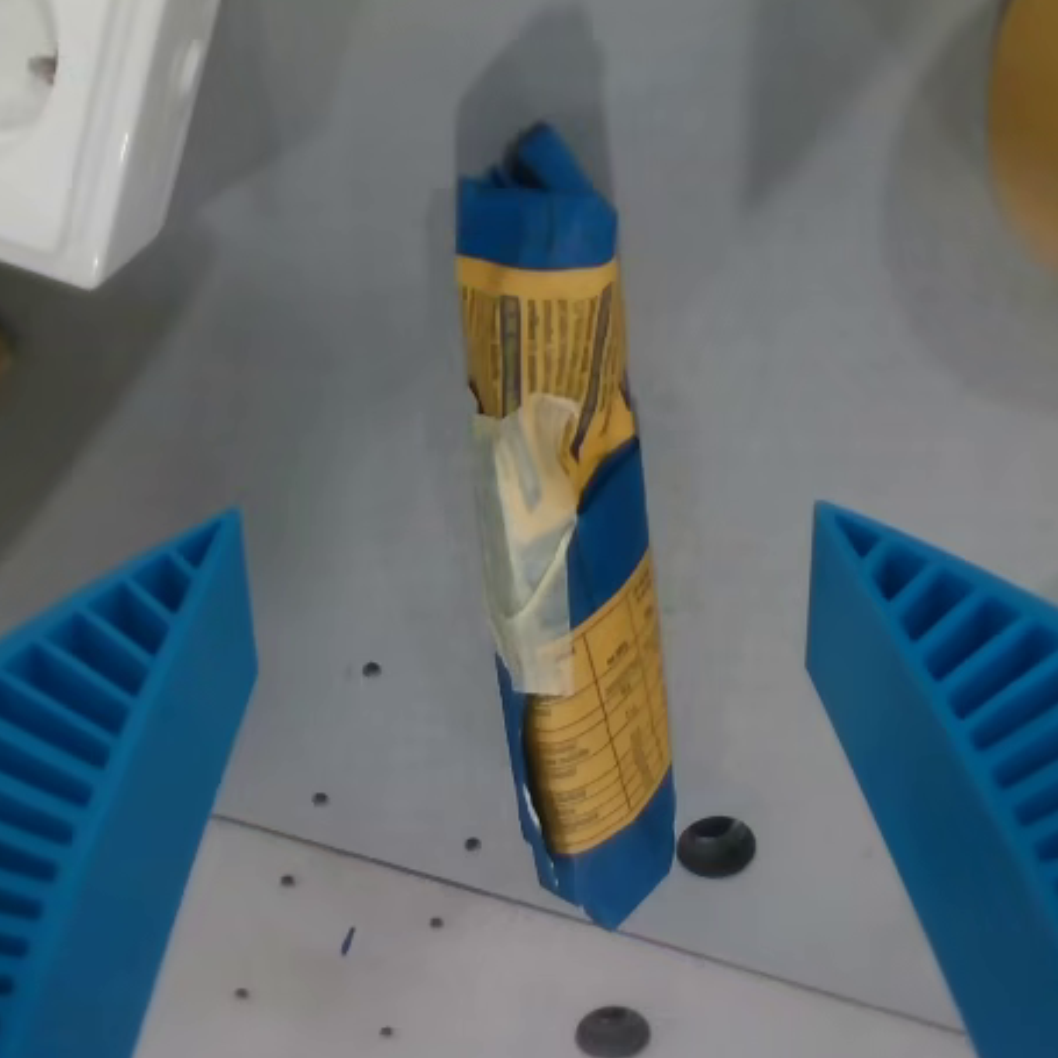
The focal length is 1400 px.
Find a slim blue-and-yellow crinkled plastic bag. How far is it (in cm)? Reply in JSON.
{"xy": [561, 505], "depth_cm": 24.5}
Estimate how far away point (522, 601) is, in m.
0.249
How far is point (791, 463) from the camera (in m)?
0.277
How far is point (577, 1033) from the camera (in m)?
0.345
